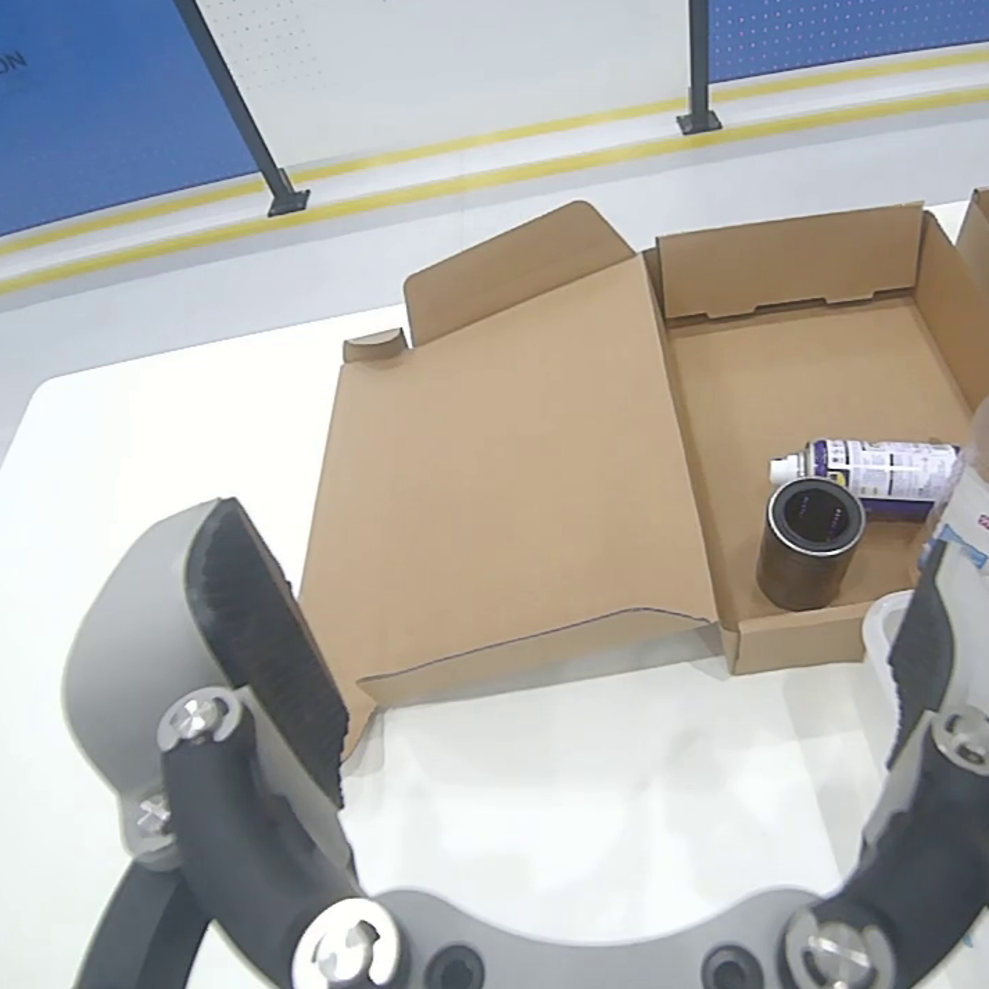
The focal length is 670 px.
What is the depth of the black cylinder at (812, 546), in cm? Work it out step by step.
Physical size ~ 4.8 cm
Edges: (762, 537), (855, 554)
Size in the image = sqrt((855 - 762)**2 + (554 - 537)**2) = 95 px
Depth = focal length * physical size / size in the image = 670 * 4.8 / 95 = 33.9 cm
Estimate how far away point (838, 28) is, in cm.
212.0
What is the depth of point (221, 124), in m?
2.13
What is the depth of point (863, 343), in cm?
51.0
